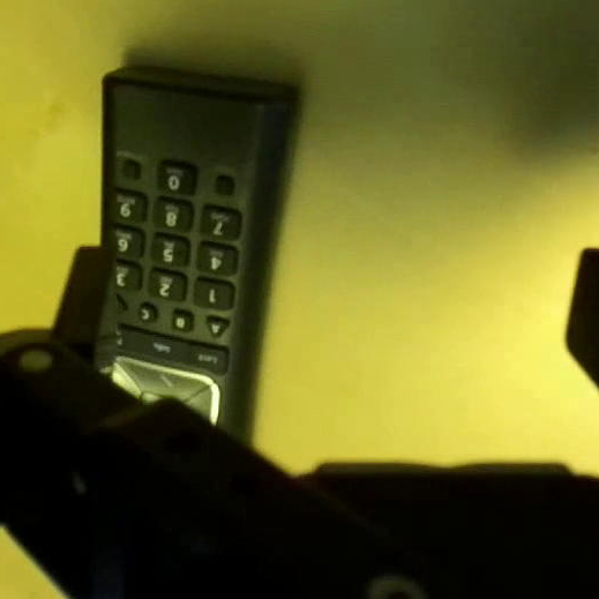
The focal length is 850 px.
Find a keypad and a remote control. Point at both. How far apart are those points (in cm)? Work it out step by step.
Keypad: at (174, 233), depth ≈ 22.9 cm
Remote control: at (195, 126), depth ≈ 21.8 cm
Gap across the image ≈ 2.9 cm
Depth gap = 22.9 − 21.8 = 1.1 cm
Distance = √(gap across the image² + depth gap²) = √(2.9² + 1.1²) = 3.1 cm
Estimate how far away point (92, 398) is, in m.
0.105
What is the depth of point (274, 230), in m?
0.242
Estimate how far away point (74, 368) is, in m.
0.114
